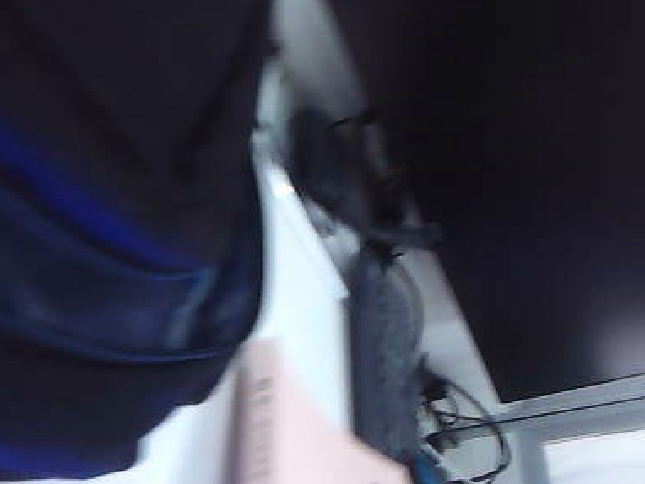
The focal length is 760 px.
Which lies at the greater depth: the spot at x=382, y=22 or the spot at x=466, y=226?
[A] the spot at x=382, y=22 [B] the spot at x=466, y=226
[B]
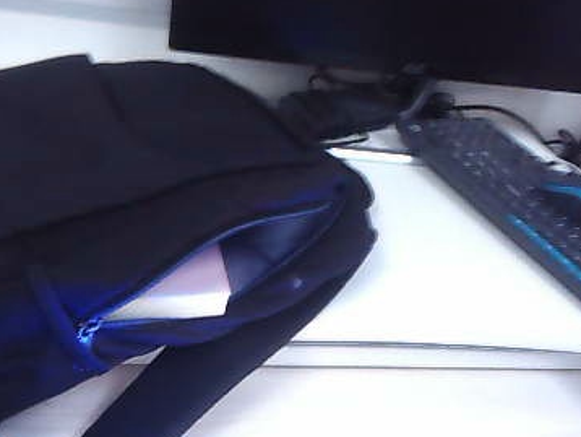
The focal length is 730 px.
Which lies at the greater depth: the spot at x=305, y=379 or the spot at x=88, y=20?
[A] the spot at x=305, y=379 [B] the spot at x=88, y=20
[B]
